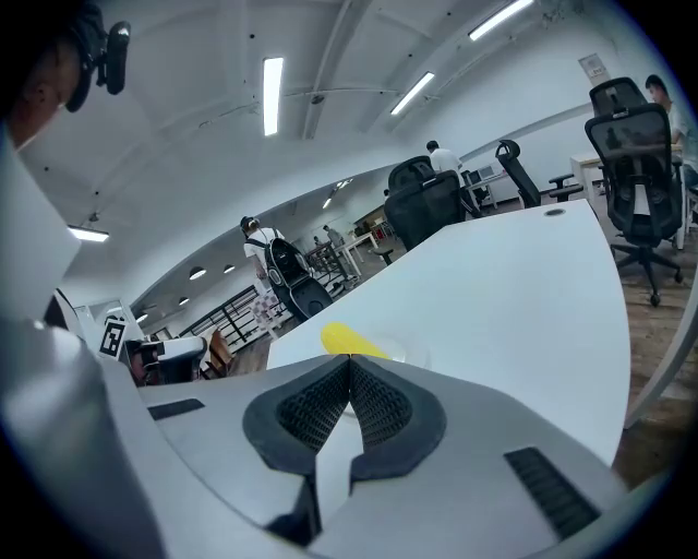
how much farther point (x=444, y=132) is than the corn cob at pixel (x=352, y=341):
2.7 m
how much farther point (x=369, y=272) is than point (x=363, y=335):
3.2 m
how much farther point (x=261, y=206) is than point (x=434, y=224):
2.2 m
